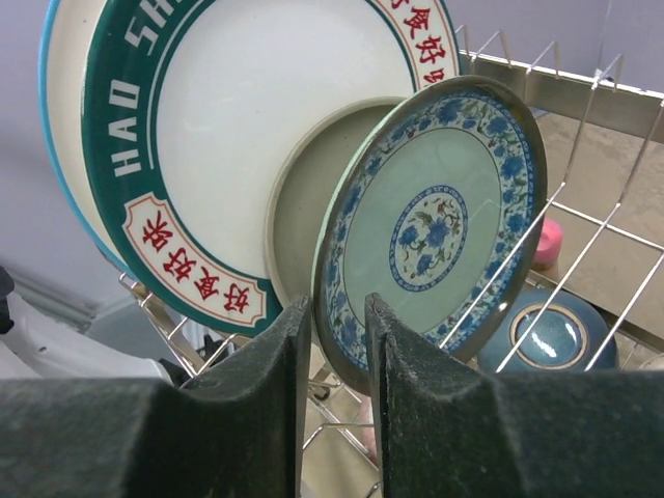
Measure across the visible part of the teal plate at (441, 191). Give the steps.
Actual span ≈ 14.7 cm
Edges: (324, 349), (513, 95)
Span in the image = √((513 − 324)² + (349 − 95)²) = 317 px
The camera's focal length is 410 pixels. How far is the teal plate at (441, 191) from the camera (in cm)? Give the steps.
Distance = focal length × actual span ÷ span in the image = 410 × 14.7 ÷ 317 = 19.0 cm
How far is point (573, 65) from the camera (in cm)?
67.4
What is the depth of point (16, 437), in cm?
3.2
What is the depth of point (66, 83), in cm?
13.8
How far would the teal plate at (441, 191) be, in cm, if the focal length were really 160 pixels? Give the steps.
Distance = focal length × actual span ÷ span in the image = 160 × 14.7 ÷ 317 = 7.4 cm
